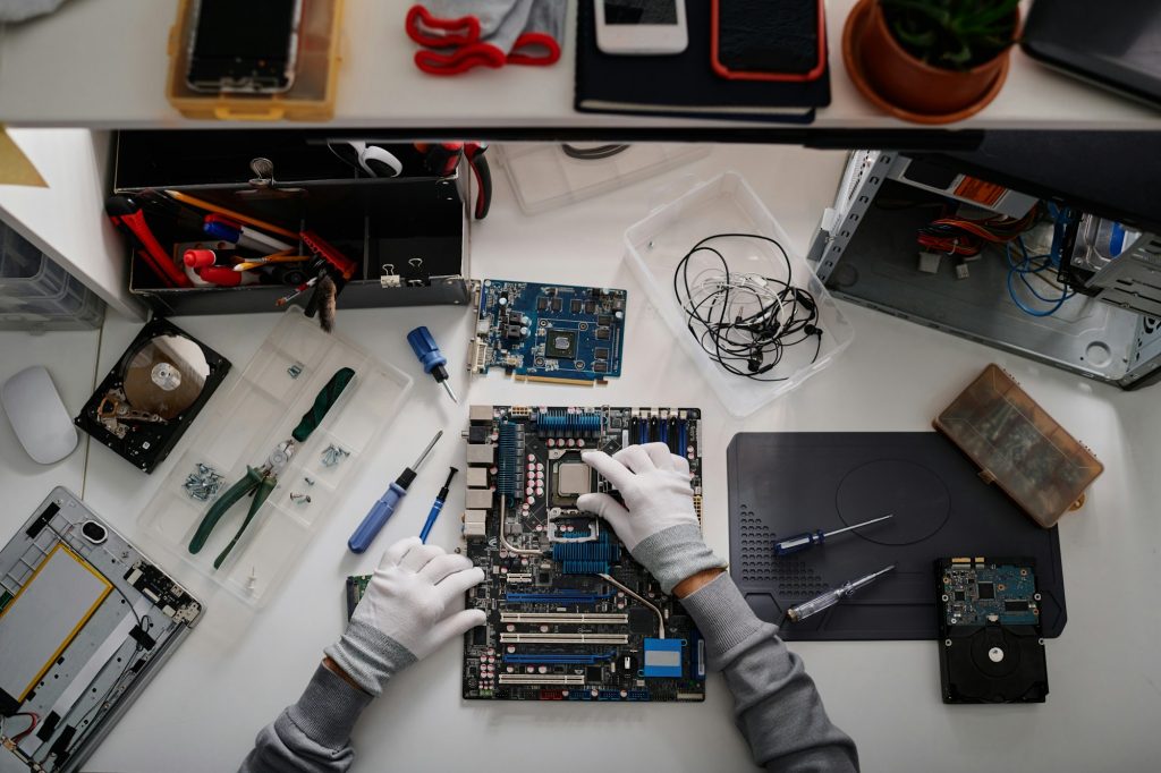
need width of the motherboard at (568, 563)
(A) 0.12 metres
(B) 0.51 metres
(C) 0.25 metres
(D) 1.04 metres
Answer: (C)
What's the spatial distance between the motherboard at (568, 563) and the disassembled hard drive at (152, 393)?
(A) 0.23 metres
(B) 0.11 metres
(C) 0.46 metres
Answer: (C)
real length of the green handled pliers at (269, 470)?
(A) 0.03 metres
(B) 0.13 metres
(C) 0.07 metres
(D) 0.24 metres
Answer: (D)
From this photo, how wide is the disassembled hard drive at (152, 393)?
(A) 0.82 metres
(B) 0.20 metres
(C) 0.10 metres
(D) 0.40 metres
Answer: (C)
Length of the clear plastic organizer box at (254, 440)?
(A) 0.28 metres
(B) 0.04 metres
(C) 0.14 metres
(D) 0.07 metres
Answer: (A)
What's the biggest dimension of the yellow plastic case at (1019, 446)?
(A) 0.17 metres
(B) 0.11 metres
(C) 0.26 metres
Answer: (A)
